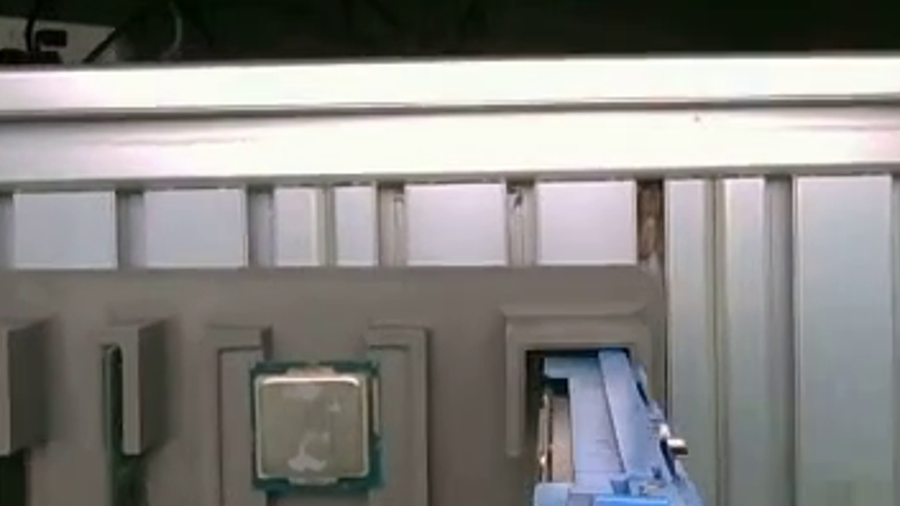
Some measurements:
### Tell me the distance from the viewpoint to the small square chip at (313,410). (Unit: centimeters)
29.0cm.

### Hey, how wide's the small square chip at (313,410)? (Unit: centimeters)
3.4cm.

